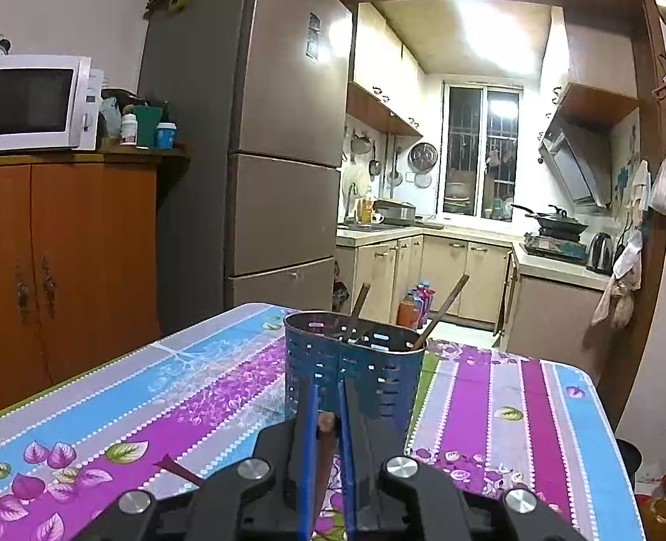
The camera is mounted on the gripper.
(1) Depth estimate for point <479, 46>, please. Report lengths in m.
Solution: 2.495
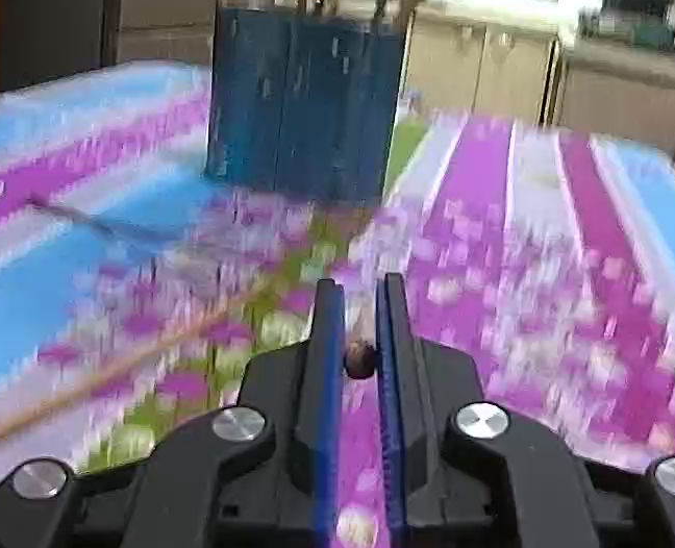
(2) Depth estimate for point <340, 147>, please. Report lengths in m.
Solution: 0.457
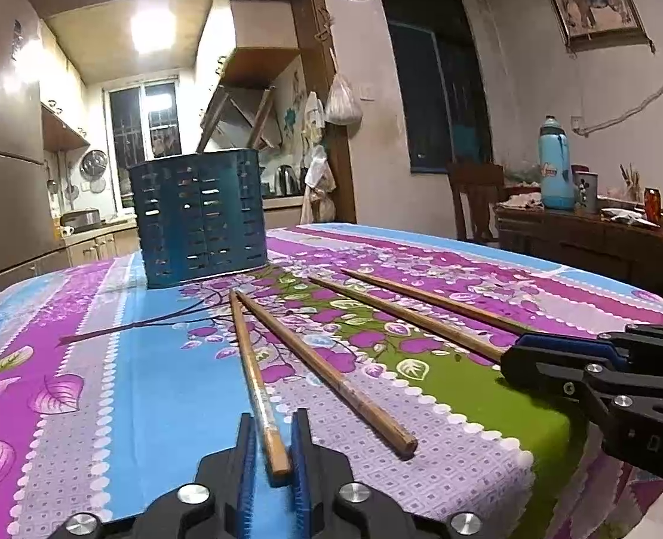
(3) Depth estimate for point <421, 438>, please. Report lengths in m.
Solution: 0.120
